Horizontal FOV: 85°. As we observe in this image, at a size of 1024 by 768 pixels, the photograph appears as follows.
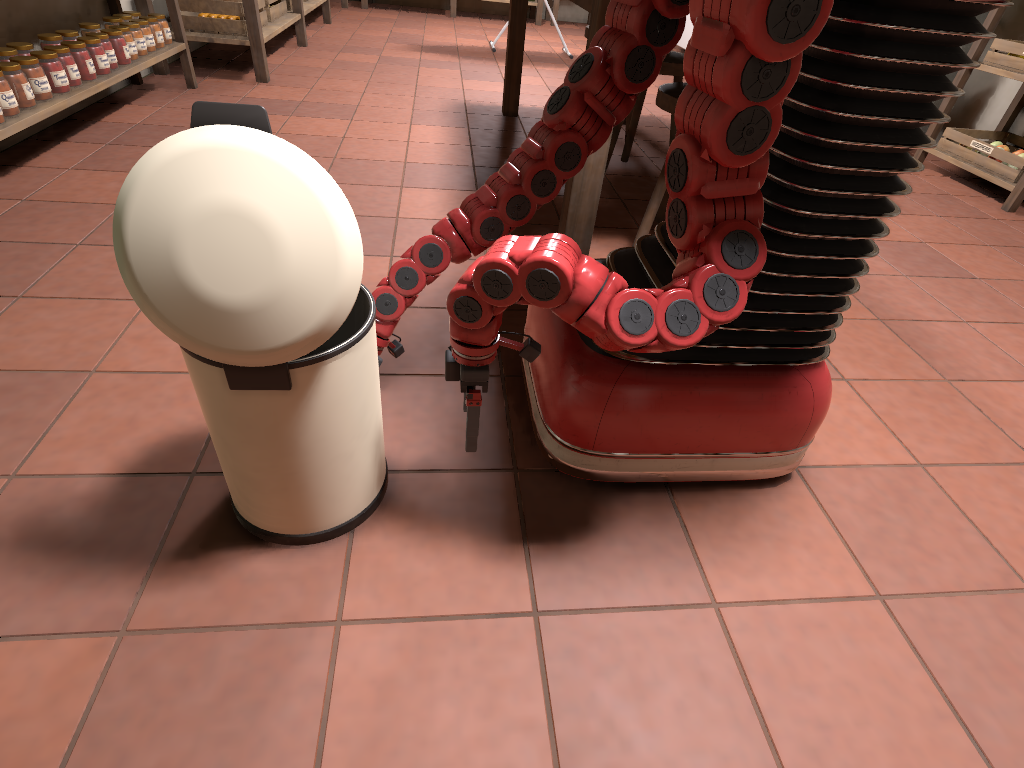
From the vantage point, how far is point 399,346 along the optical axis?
42.72 inches

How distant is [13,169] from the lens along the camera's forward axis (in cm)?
184.4

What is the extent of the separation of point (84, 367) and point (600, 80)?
1120 millimetres

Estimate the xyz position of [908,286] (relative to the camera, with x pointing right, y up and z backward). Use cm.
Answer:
(125.6, 30.9, -177.5)

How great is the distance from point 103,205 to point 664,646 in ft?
6.370

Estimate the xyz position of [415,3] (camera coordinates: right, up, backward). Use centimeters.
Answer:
(-107.1, 422.4, -622.2)

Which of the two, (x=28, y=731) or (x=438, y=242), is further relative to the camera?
(x=438, y=242)

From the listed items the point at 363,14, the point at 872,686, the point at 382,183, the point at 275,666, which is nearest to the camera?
the point at 275,666

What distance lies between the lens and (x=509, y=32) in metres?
2.702

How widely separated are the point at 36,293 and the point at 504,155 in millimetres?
1739

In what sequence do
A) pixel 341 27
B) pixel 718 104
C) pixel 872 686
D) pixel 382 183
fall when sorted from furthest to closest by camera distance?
pixel 341 27 → pixel 382 183 → pixel 872 686 → pixel 718 104

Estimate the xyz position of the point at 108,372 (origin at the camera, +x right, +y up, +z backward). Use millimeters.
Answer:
(-810, 23, -1125)

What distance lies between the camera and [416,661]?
0.740 metres

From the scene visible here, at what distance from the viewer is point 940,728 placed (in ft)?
2.410

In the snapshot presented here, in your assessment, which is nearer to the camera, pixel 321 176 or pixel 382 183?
pixel 321 176

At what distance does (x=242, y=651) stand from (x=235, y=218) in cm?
54.6

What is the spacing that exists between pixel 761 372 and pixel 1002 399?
87.4 cm

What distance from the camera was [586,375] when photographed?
0.888 metres

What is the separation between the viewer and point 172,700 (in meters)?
0.678

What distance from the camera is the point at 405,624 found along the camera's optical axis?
777mm

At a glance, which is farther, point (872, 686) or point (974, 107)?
point (974, 107)

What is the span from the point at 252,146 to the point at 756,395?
0.780 m

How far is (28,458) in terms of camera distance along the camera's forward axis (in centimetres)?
93.9
